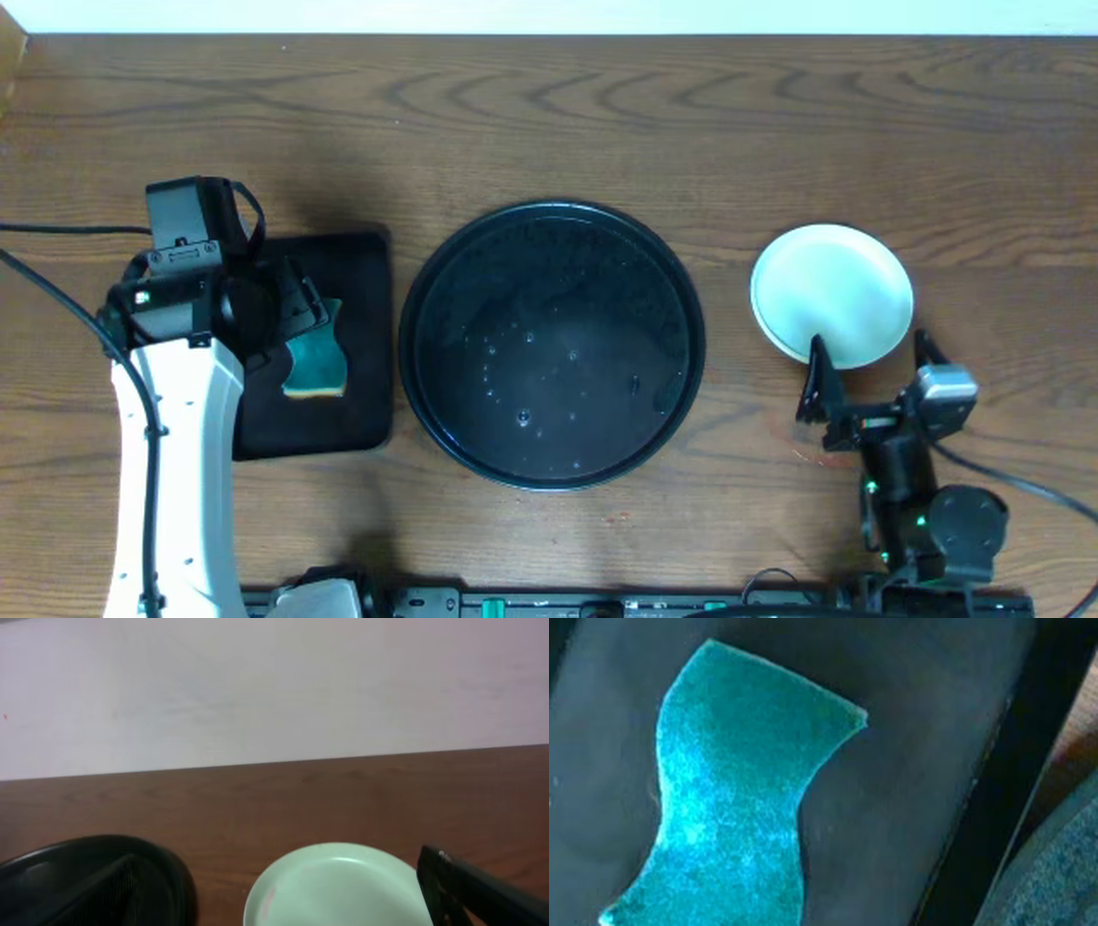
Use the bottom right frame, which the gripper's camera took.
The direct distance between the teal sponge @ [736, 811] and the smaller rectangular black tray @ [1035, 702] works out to 12.2 centimeters.
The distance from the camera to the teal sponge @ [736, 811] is 23.4 centimeters.
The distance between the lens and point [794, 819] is 24.0 centimeters.
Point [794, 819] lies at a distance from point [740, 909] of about 3.8 centimeters.
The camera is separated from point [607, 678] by 25.0 centimeters.
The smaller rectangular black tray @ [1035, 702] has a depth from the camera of 26.4 centimeters.
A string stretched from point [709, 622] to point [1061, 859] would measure 17.2 centimeters.
